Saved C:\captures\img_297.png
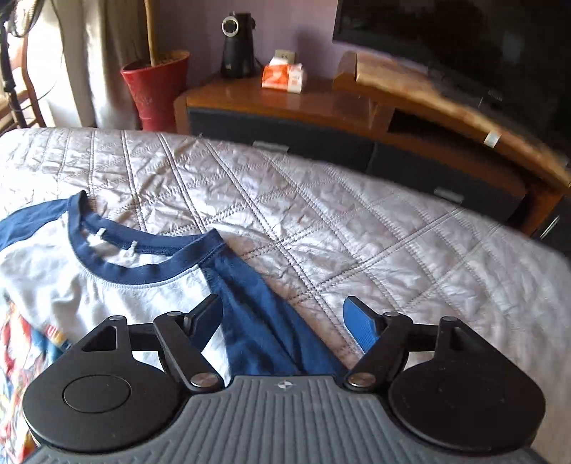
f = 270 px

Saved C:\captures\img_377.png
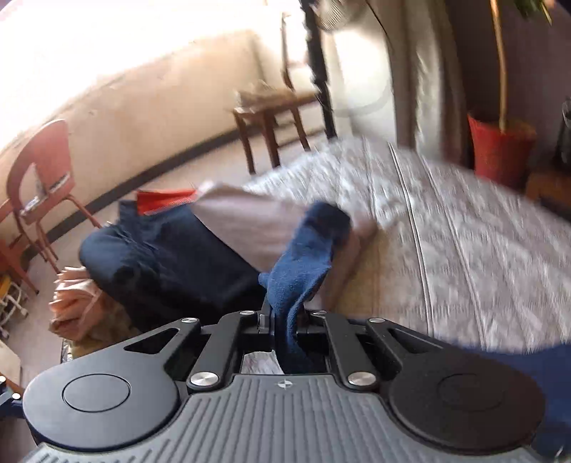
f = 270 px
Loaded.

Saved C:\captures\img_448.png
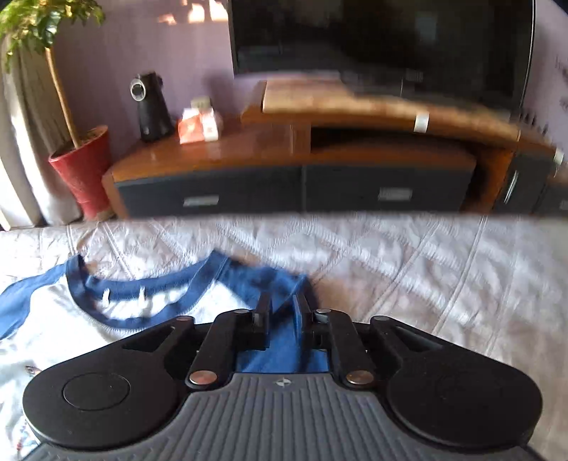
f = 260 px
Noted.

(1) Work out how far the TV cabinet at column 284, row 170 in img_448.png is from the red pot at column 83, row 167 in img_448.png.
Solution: approx 0.628 m
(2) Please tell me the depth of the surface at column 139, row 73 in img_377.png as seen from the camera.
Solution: Close to 1.638 m.
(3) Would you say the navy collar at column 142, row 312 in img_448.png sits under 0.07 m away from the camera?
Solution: No.
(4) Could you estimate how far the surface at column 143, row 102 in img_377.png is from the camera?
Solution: The depth is 1.773 m.
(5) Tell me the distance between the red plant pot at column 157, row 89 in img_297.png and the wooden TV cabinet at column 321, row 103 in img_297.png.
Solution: roughly 0.508 m
